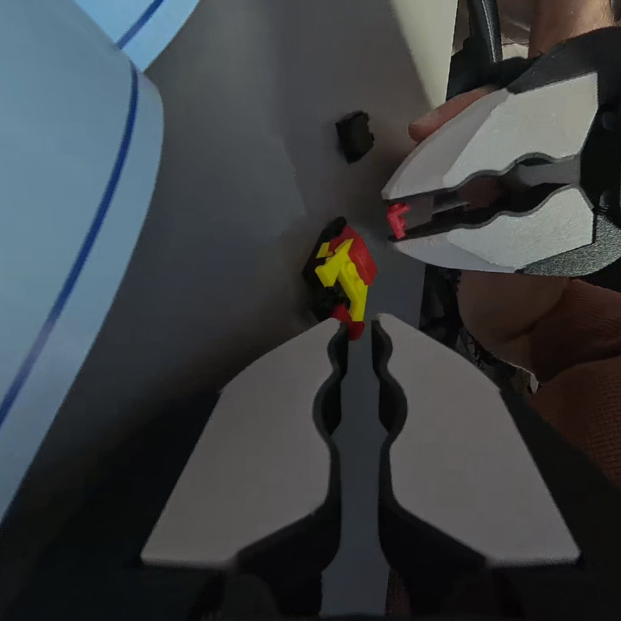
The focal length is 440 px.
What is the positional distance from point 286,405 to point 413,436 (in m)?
0.027

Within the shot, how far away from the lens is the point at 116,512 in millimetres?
71

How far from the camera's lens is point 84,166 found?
0.075 m

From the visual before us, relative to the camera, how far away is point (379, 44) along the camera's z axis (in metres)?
0.228

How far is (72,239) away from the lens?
0.072 meters

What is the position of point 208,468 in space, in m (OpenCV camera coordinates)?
(-0.017, 0.028, 0.077)

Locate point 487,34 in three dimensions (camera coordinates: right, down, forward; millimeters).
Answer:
(241, -361, 593)

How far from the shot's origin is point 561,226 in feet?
0.577

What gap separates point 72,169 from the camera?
0.073 meters

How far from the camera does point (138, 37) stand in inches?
4.15

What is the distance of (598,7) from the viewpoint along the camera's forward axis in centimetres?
52.5

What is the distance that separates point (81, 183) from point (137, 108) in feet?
0.070

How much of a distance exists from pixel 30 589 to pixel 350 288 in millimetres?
115

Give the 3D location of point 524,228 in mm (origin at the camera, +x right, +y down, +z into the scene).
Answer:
(87, -32, 170)

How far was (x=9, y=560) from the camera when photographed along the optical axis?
0.079m
